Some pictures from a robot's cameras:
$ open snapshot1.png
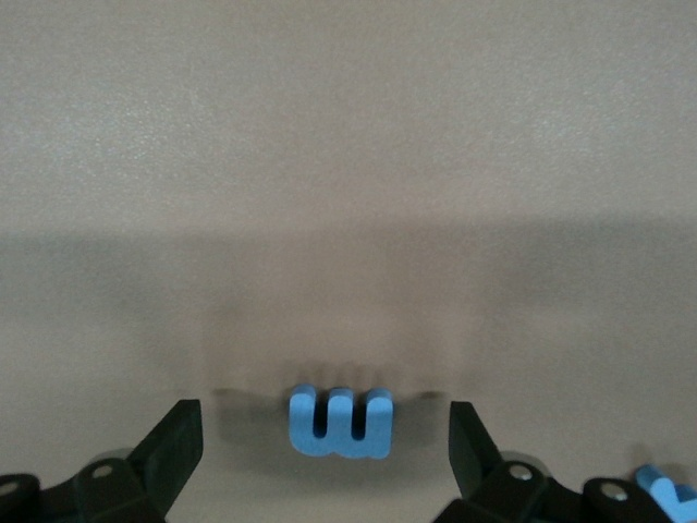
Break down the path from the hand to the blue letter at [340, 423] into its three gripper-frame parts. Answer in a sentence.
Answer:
To bring the fingertips to the blue letter at [340, 423], the gripper must move 0.6 cm to the right, 0.9 cm up and 1.8 cm back.
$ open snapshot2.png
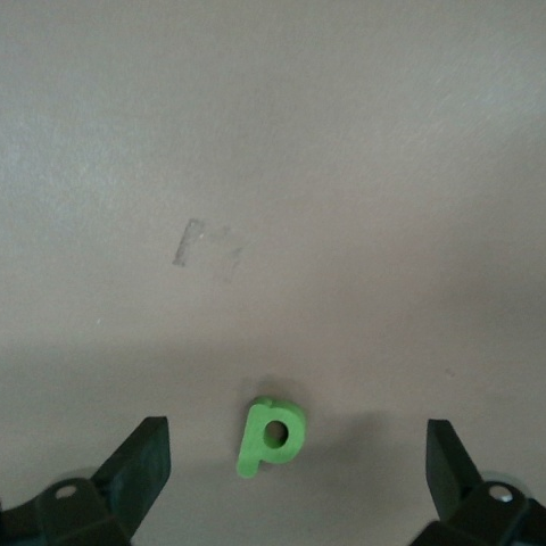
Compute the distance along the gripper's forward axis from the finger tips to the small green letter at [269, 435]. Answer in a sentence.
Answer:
The small green letter at [269, 435] lies ahead of the gripper tips, along the gripper axis, by 1.5 cm.
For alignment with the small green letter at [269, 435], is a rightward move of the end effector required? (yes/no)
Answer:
No
